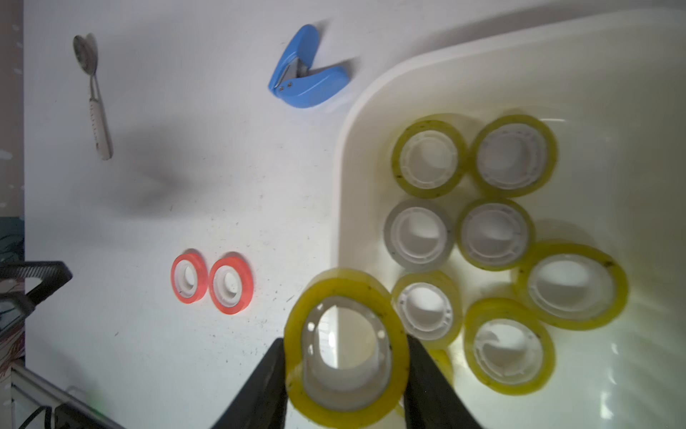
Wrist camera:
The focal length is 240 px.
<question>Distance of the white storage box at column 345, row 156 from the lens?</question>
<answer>13.4 centimeters</answer>
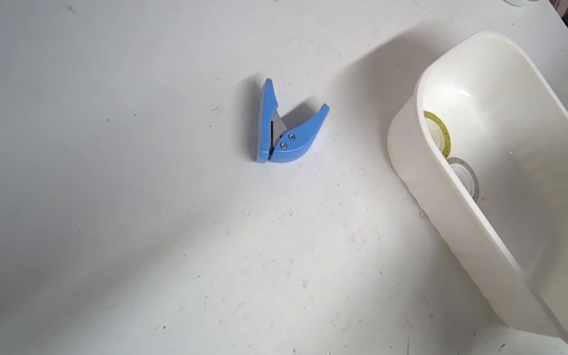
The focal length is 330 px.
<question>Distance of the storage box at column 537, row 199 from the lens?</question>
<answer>30.8 centimeters</answer>
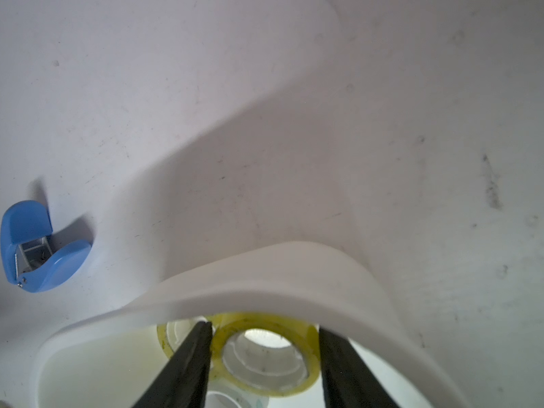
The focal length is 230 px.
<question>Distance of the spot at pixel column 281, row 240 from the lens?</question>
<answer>12.1 centimeters</answer>
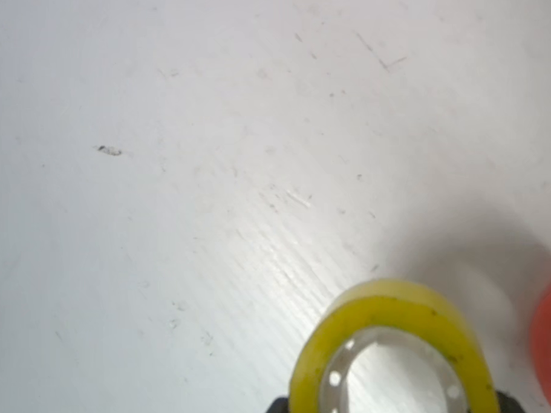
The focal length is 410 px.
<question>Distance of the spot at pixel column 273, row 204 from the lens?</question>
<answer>14.0 centimeters</answer>
